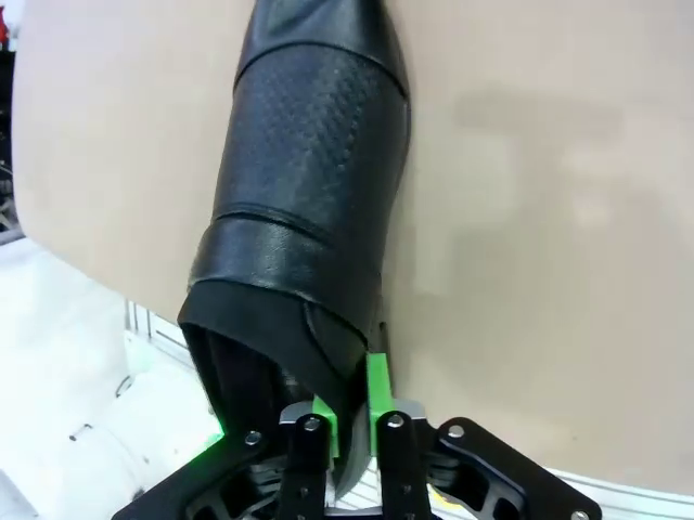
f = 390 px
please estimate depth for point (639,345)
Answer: approximately 6.5 in
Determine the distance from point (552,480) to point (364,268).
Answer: approximately 3.5 in
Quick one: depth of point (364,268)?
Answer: approximately 5.3 in
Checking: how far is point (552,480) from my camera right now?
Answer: approximately 3.0 in
